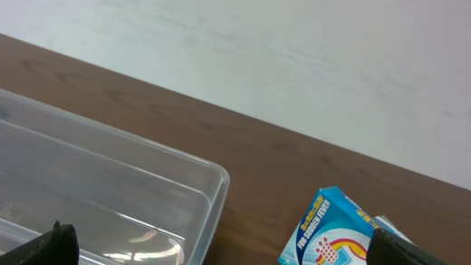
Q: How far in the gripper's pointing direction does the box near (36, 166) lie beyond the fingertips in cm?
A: 19.1
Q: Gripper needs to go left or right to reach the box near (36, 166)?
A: left
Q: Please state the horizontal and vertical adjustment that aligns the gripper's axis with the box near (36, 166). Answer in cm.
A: left by 19.3 and down by 7.6
